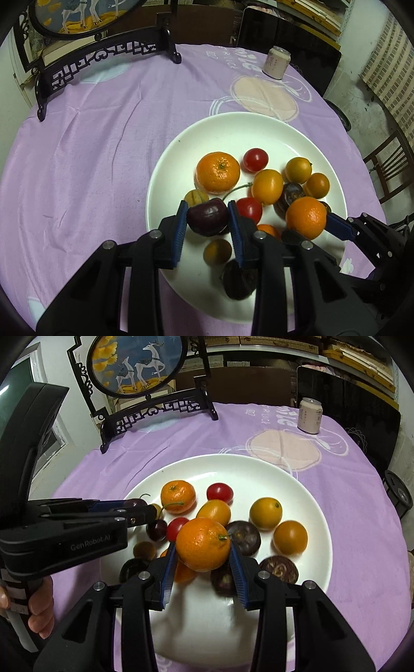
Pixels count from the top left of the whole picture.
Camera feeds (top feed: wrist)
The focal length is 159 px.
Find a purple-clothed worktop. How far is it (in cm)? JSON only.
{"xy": [90, 145], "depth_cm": 18.3}
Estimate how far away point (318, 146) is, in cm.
25.0
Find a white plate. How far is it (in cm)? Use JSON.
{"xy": [165, 165], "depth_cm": 15.3}
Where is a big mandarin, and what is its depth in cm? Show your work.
Pixel: (218, 172)
Endpoints: (195, 168), (239, 177)
Span in the image = sqrt((239 - 195)^2 + (177 - 168)^2) = 45 px
Real span: about 4.5 cm
Depth = focal length * real span / span in the image = 159 * 4.5 / 45 = 15.9 cm
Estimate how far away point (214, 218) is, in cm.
10.4
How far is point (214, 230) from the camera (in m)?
0.11
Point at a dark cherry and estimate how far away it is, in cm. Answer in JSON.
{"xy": [208, 219], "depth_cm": 10.4}
